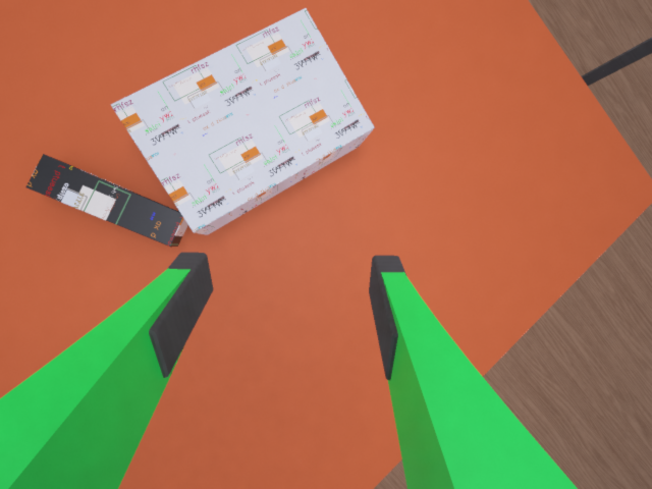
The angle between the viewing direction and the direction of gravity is 9°.
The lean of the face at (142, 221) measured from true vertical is 90°.
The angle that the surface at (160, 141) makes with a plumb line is 90°.
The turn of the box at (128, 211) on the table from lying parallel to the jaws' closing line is 23°.
